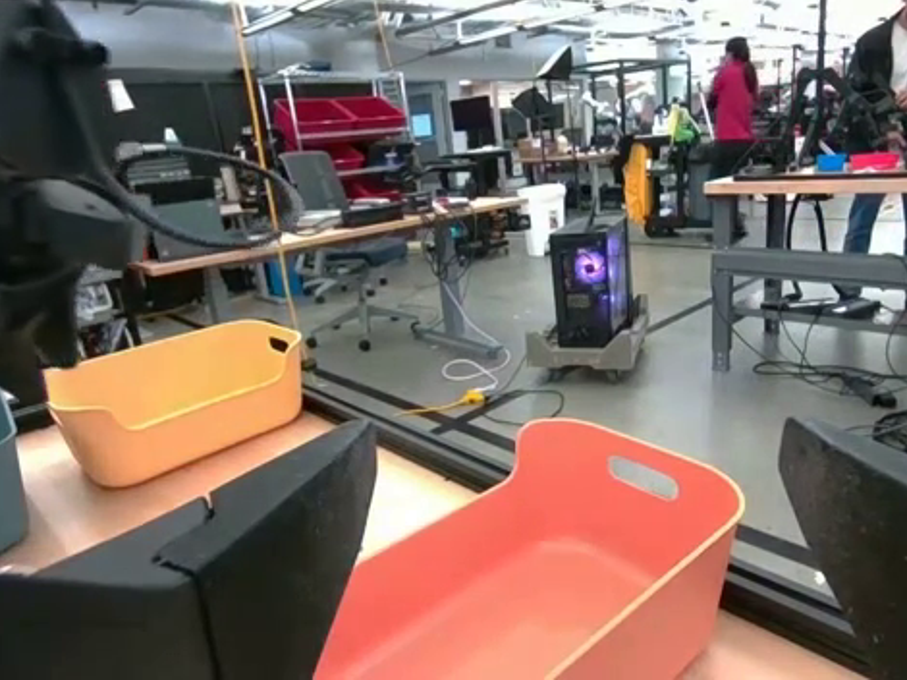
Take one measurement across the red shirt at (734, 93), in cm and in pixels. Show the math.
Real span ≈ 49.7 cm
Opposite edges: (734, 62), (734, 140)
Apparent span = 140 − 62 = 78 px
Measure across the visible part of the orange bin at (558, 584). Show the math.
Real span ≈ 16.4 cm
Opposite edges: (384, 549), (730, 549)
Apparent span = 730 − 384 = 346 px
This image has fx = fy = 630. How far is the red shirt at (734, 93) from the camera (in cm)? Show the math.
Distance from the camera = focal length × real span ÷ apparent span = 630 × 49.7 ÷ 78 = 401.4 cm
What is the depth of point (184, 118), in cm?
364.5
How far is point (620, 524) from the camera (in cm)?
35.6
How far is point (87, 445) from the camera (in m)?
0.482
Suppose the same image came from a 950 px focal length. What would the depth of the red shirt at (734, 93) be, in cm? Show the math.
Distance from the camera = focal length × real span ÷ apparent span = 950 × 49.7 ÷ 78 = 605.3 cm
